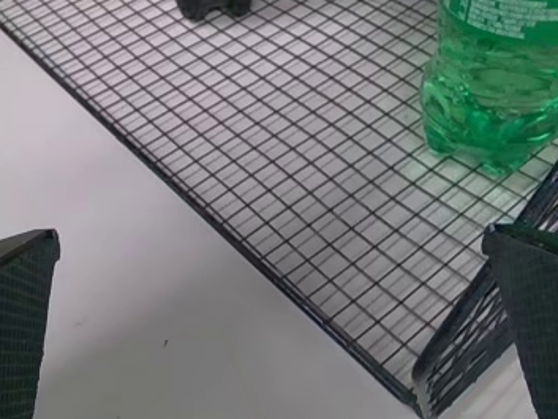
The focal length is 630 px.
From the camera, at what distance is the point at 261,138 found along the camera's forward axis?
0.304 meters

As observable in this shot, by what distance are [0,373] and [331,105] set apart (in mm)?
263

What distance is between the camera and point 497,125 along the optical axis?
0.263 metres

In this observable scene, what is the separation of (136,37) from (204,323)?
0.199m

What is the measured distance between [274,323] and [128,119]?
5.50 inches

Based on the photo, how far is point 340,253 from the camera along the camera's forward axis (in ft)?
0.847

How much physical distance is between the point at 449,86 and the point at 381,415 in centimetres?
12.7

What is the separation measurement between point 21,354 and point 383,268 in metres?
0.190

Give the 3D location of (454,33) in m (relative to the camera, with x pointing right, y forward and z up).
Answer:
(0.064, 0.236, 0.064)

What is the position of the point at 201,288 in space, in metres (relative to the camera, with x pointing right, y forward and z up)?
(-0.031, 0.249, -0.032)

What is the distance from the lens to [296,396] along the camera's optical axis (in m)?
0.221

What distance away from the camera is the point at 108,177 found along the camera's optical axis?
0.950 feet

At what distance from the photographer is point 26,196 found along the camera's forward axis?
0.283 meters

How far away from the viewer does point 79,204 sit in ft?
0.917

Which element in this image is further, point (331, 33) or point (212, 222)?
point (331, 33)

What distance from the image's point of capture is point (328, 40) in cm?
35.2

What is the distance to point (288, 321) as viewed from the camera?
239 millimetres

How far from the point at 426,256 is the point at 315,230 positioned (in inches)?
1.80

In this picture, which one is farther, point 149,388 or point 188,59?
point 188,59

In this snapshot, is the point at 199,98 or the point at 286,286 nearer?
the point at 286,286

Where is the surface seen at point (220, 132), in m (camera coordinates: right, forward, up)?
(-0.029, 0.308, 0.038)
